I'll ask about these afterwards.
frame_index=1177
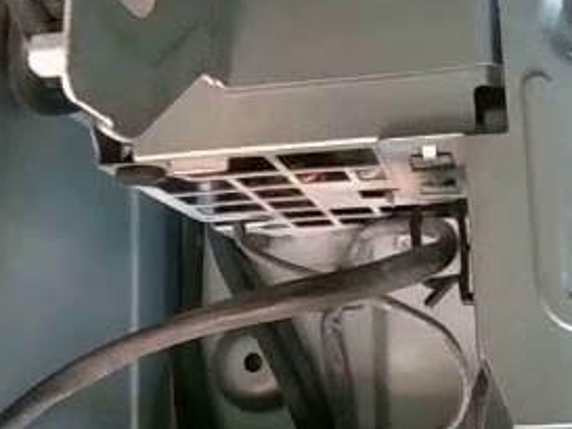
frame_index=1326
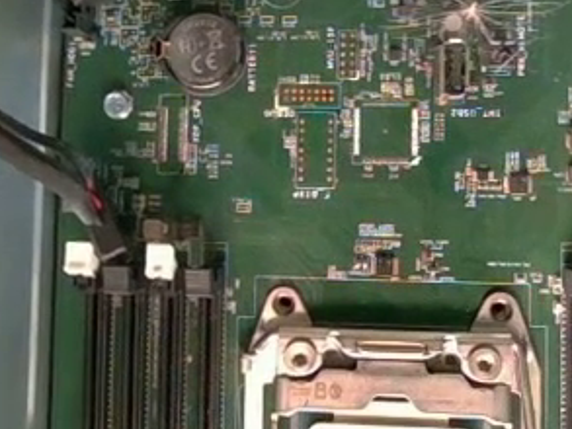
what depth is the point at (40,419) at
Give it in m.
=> I'd estimate 0.215 m.
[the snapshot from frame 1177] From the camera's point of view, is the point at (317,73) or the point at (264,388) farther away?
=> I think the point at (264,388).
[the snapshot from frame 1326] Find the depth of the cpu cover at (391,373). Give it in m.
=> Its depth is about 0.201 m.
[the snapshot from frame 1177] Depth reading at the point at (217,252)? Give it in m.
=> Roughly 0.238 m from the viewpoint.
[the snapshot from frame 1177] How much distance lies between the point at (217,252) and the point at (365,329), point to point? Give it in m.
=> roughly 0.047 m
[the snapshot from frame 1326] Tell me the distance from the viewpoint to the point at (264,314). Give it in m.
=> 0.208 m or so.
